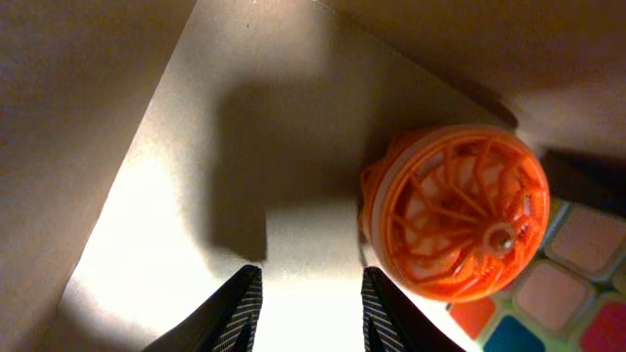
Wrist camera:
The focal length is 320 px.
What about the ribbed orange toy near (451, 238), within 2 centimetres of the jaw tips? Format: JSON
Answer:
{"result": false}
